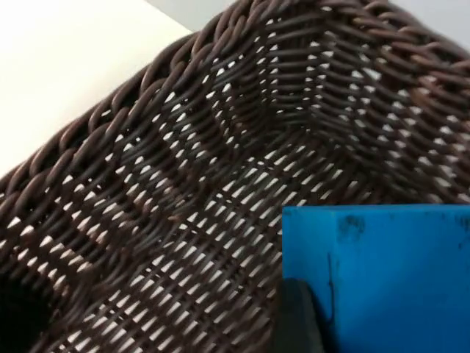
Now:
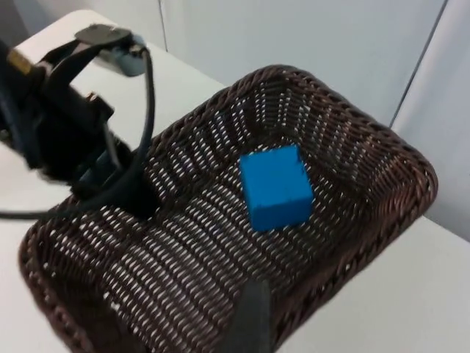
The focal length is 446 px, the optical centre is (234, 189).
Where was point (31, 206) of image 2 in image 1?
out of view
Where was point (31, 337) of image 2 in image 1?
out of view
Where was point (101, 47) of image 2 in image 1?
moved
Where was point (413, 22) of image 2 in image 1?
out of view
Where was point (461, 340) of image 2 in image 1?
out of view
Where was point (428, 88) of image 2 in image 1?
out of view
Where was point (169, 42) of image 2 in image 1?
out of view
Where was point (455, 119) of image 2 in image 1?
out of view
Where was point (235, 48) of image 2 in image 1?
out of view
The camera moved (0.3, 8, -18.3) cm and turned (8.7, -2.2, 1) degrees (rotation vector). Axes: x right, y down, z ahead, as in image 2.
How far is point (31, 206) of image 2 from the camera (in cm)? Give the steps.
In image 1: out of view, so can't triangulate
Depth by eye: about 59.8 cm
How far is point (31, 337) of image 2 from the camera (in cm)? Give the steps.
In image 1: out of view, so can't triangulate
Depth by eye: about 50.6 cm
